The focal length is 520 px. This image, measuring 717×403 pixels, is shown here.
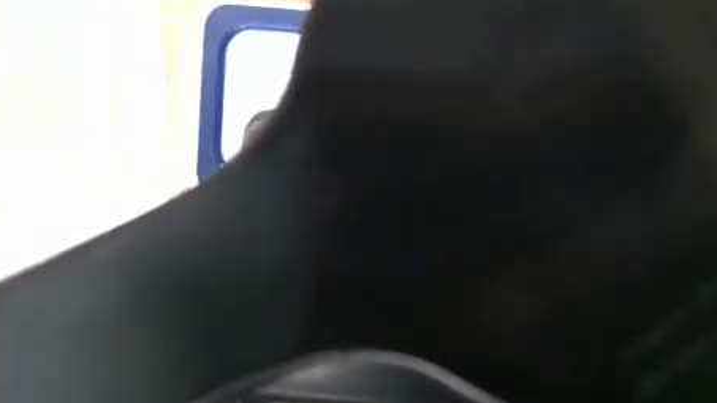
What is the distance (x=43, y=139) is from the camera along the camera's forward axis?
317 mm

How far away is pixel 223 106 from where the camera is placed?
257 mm

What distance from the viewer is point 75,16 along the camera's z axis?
1.036ft

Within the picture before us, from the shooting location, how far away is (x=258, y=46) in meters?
0.259

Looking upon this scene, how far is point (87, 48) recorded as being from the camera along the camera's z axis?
0.317 metres

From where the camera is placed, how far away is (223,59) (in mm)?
257

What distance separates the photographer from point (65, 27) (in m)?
0.317

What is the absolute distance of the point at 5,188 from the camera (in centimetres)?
32.0

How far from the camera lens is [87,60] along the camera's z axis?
317 mm

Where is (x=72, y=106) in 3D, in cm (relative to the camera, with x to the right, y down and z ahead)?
(-16.5, -5.5, 31.7)
